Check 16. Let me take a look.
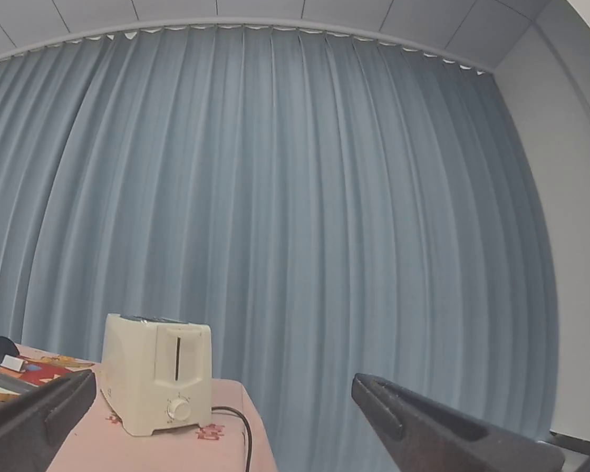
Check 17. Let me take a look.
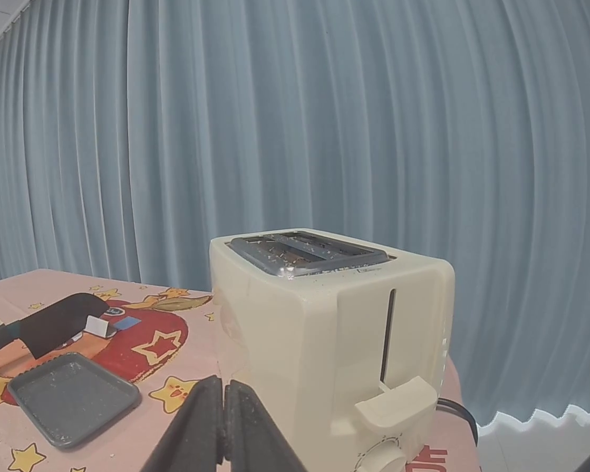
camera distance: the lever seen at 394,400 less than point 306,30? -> Yes
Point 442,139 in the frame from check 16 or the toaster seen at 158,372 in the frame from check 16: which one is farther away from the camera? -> Point 442,139 in the frame from check 16
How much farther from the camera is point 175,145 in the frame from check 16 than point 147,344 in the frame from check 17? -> 1.01 metres
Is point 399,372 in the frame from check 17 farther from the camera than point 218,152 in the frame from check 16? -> No
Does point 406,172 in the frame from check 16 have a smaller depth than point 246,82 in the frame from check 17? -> No
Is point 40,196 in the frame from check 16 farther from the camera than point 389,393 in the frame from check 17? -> Yes
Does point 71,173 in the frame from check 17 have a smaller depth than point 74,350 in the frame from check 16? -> No
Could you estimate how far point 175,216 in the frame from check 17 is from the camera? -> About 1.10 metres
